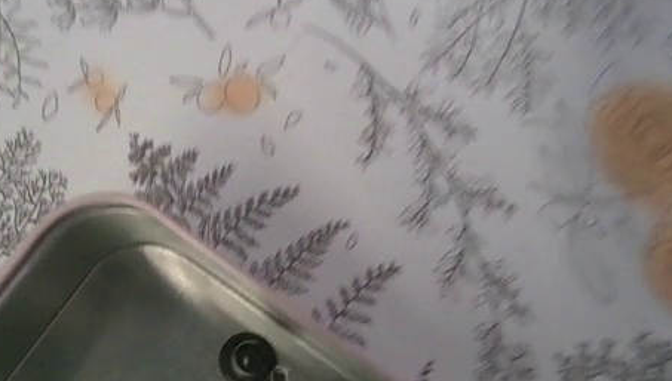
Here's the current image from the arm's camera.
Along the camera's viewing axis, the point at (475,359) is 19 centimeters out.
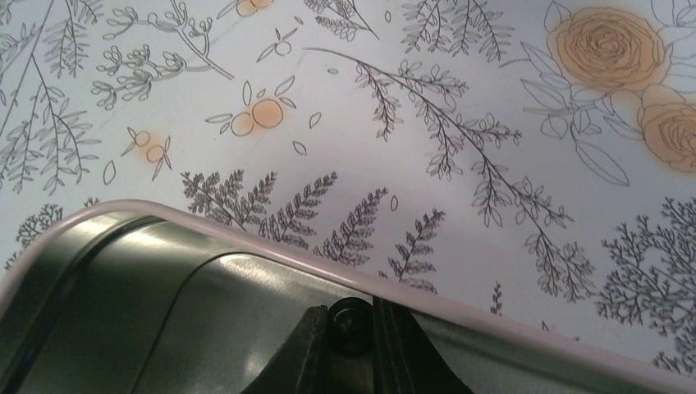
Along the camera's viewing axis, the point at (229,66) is 14 centimeters out.
